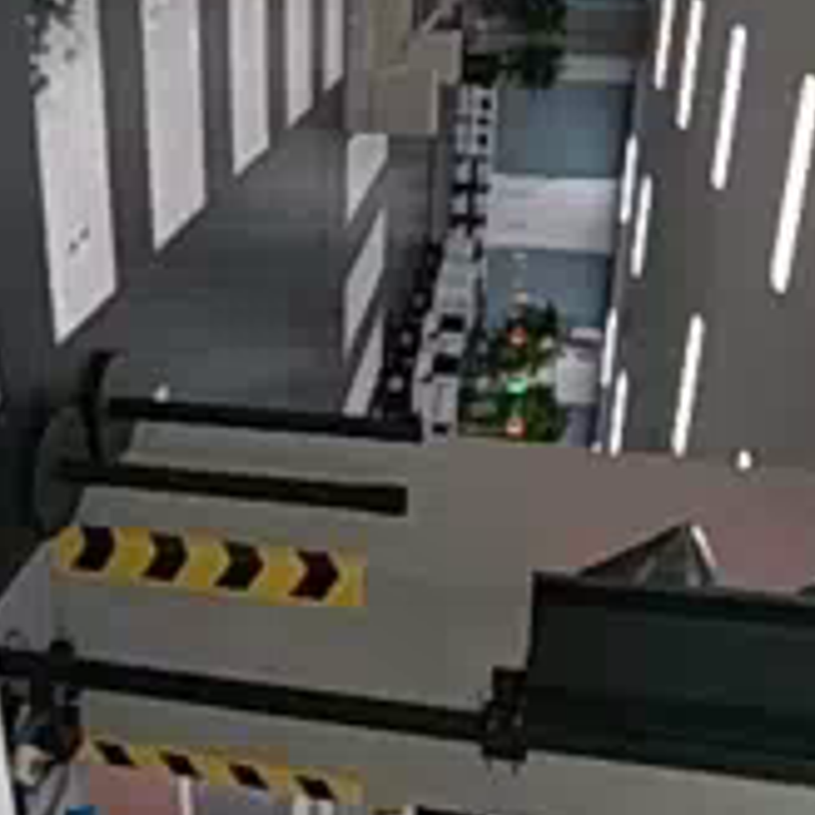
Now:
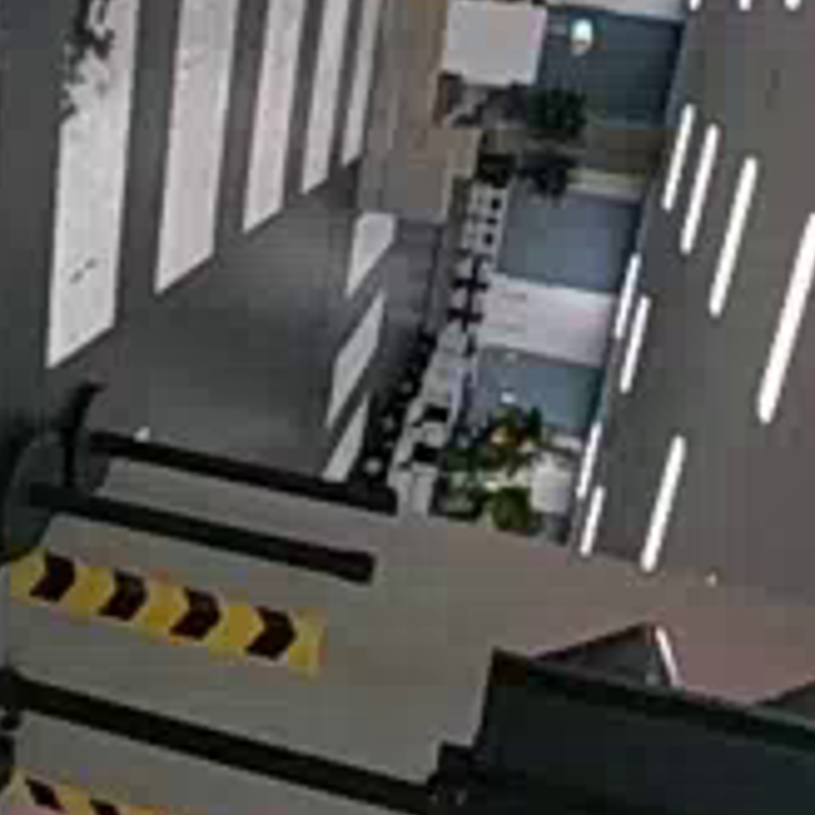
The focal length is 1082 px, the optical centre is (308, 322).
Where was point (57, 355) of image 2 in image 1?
[64, 329]
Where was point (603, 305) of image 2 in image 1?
[606, 191]
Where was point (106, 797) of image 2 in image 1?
[176, 749]
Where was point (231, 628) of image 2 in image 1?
[273, 575]
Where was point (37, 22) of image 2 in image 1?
out of view
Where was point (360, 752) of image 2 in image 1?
[415, 678]
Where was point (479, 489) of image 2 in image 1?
[504, 391]
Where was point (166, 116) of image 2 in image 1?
[139, 72]
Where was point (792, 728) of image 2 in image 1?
out of view
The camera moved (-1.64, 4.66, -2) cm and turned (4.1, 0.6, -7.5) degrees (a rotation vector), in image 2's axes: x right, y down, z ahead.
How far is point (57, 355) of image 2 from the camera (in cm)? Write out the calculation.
Match in image 1: (64, 329)
Lens distortion: small
Without the rotation = (64, 329) rotated by (-4.1, -0.6, 7.5) degrees = (48, 374)
Disparity in y = 374 - 355 = 19 px
Pixels from centre = 374 - 322 = 52 px
Depth = (focal length × move down - pixels from centre × move ahead) / disparity = (1082 × 4.66 - 52 × (-2)) / 19 = (5042.12 - (-104)) / 19 = 5146.12 / 19 = 270.8 cm
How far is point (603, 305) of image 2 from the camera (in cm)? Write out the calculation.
Match in image 1: (606, 191)
Lens distortion: small
Without the rotation = (606, 191) rotated by (-4.1, -0.6, 7.5) degrees = (602, 308)
Disparity in y = 308 - 305 = 3 px, too small to triangulate
Depth by eye ≈ 1531.8 cm
